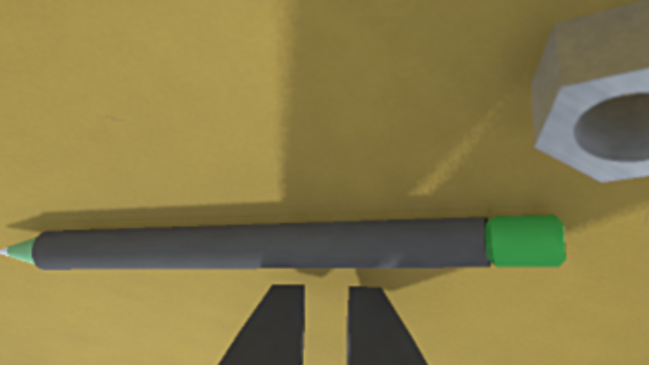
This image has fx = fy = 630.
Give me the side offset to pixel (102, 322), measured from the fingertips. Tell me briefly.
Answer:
57 mm left, roughly.
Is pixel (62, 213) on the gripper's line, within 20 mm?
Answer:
No
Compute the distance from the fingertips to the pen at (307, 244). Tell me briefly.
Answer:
Looks like 25 mm.
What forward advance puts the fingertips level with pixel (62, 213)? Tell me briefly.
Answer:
Approximately 7 mm.
